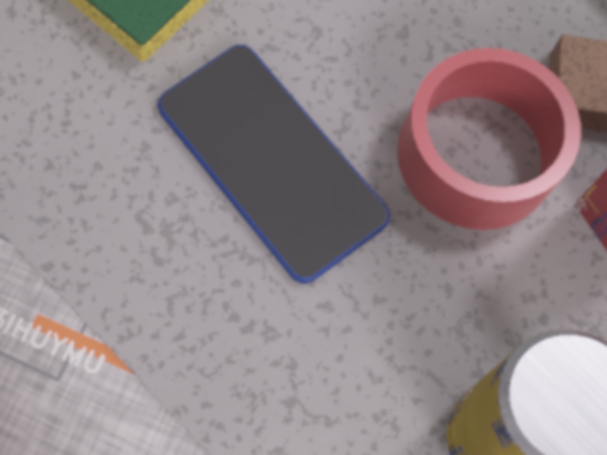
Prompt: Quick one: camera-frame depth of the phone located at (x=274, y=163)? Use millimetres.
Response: about 697mm

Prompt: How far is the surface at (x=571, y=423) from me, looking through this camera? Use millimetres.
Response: about 548mm

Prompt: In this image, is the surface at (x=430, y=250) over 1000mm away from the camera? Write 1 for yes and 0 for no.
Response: 0

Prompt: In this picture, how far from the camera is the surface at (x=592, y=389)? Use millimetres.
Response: about 554mm

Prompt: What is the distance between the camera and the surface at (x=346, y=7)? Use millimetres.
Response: about 744mm

